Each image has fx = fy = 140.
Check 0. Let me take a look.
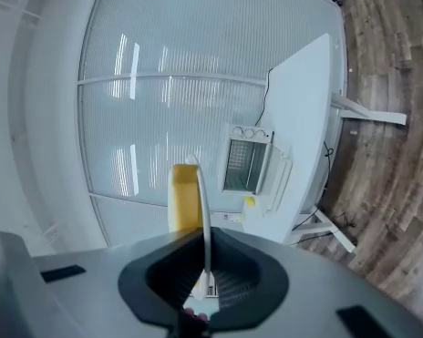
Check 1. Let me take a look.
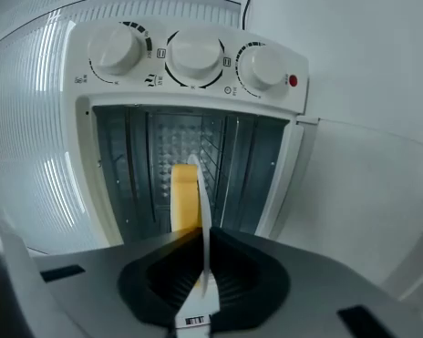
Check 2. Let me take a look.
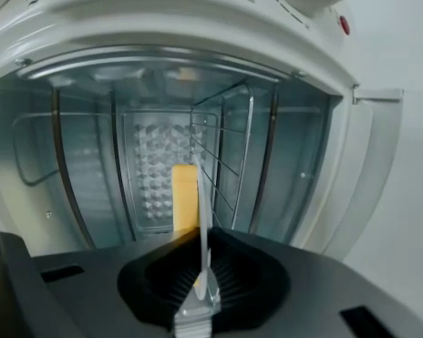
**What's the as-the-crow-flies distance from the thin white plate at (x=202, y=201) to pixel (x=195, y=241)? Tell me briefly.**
Close to 3.0 cm.

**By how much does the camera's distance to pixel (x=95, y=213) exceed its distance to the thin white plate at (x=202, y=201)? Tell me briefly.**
Pixel (x=95, y=213) is farther by 19.1 cm.

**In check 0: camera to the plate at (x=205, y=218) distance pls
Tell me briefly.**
Depth: 10.5 cm.

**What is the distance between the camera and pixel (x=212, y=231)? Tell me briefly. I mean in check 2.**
9.8 cm.

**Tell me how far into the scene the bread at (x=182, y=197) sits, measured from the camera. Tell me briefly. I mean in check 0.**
11.1 cm.

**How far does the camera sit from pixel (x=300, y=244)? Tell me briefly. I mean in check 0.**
That's 144.8 cm.

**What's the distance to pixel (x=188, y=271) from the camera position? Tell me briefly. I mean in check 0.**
Maybe 8.7 cm.

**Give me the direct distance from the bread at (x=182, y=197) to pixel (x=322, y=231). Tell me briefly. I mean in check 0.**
Around 136.1 cm.

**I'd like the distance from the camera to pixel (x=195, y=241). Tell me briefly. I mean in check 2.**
9.3 cm or so.

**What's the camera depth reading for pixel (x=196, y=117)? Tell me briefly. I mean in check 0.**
Maybe 96.5 cm.

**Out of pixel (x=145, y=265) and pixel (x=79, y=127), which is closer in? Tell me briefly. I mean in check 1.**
Closer: pixel (x=145, y=265)

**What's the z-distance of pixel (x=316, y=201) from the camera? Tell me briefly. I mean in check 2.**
Estimated at 9.2 cm.

